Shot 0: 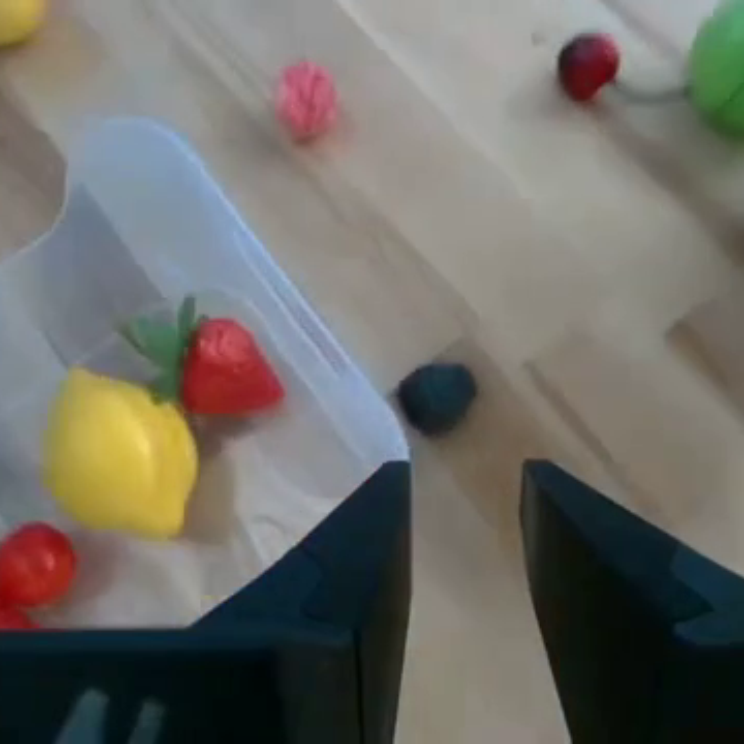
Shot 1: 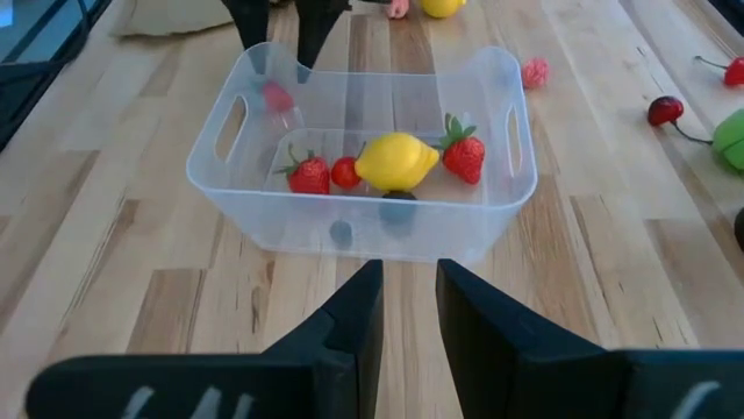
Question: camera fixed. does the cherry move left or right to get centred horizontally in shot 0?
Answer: right

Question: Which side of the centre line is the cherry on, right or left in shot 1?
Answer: right

